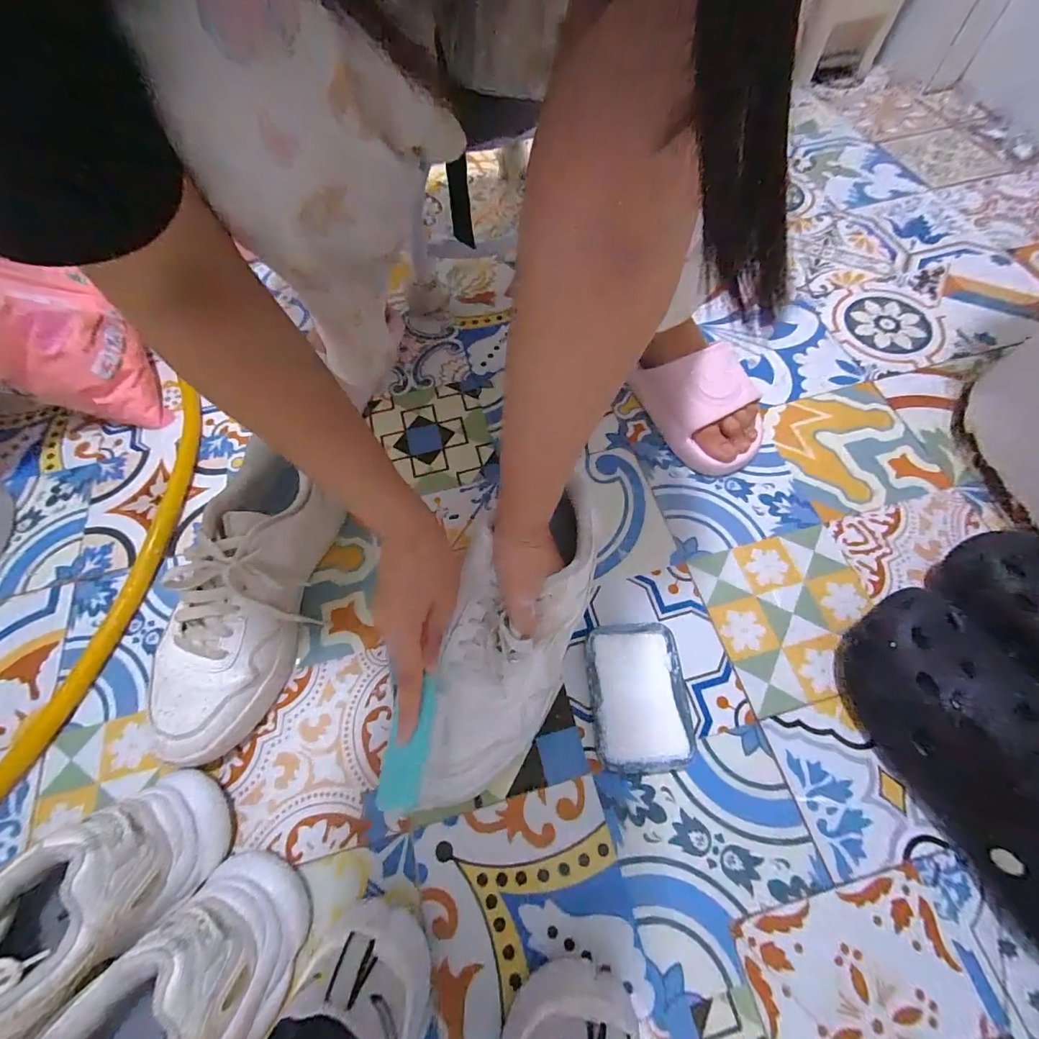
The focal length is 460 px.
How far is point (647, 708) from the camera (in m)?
0.394
